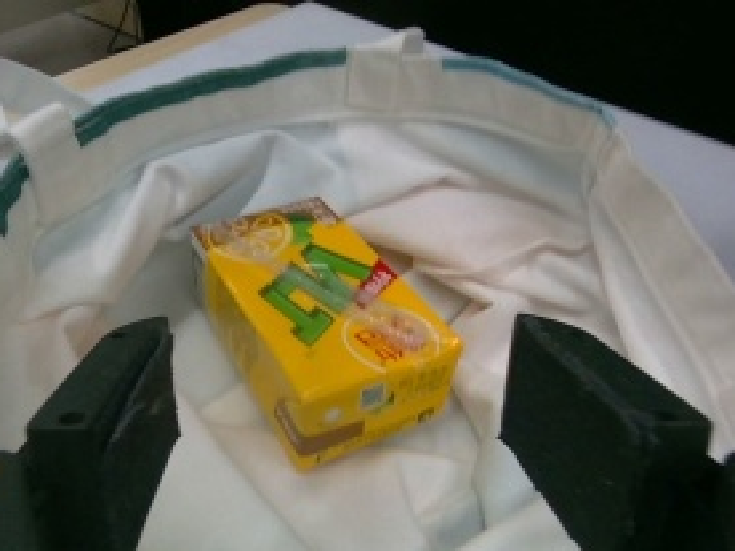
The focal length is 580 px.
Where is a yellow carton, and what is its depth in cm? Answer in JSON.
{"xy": [342, 347], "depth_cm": 19.7}
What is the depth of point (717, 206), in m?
0.354
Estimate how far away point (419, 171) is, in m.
0.294
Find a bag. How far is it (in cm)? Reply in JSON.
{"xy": [475, 166], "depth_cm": 29.1}
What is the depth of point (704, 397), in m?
0.210
